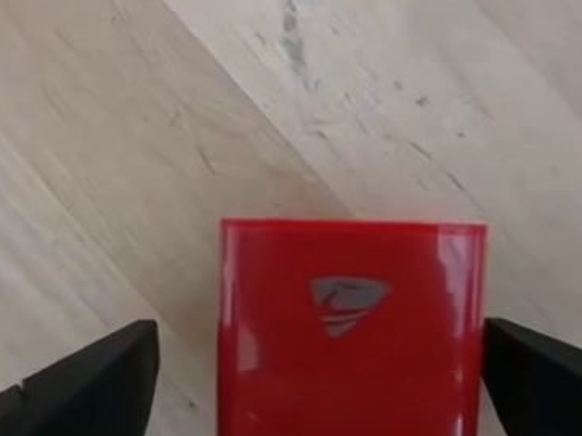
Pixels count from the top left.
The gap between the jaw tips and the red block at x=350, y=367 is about 1 inch.
